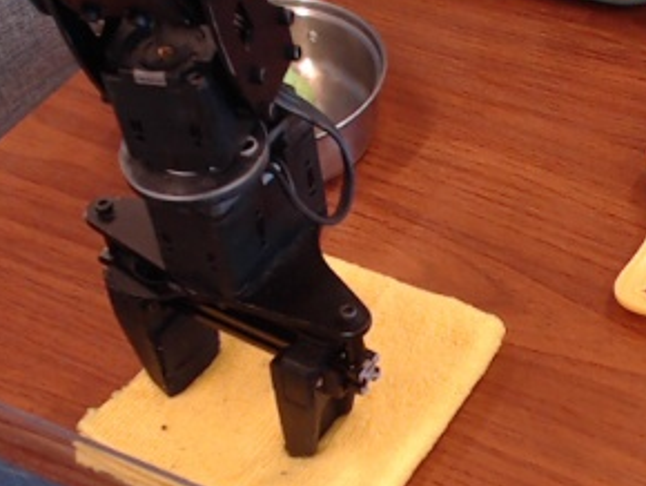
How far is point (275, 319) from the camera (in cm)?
41.1
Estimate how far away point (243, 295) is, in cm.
39.4
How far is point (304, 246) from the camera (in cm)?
40.7
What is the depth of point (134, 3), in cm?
31.9
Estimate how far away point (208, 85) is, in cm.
34.6
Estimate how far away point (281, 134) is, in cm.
38.5
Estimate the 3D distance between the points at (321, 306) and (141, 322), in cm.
7.3
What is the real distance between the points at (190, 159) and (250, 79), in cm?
2.9
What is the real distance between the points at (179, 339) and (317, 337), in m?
0.071
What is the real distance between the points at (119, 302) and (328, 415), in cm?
7.5
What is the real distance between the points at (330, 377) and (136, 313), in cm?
6.9
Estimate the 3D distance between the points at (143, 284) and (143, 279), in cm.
0.2
